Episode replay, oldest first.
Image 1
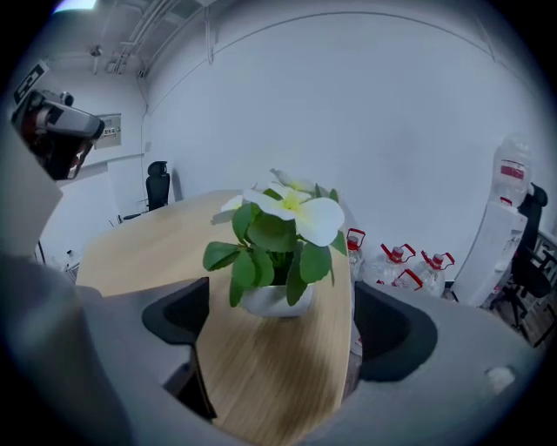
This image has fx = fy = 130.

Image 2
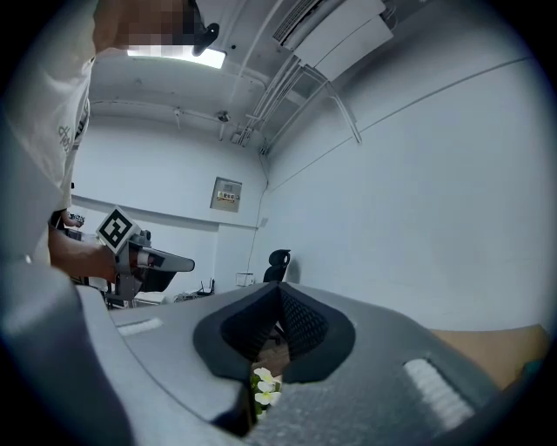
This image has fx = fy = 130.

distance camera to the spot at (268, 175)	232.7 centimeters
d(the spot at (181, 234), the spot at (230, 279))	96.3 centimeters
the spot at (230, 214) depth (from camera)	196.2 centimeters
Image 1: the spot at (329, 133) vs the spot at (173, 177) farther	the spot at (173, 177)
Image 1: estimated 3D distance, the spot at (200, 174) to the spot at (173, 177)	61.4 centimeters
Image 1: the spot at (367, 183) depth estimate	64.9 centimeters
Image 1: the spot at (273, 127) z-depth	73.6 centimeters
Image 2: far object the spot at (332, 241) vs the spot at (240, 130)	the spot at (240, 130)
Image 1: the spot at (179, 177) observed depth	130.4 centimeters
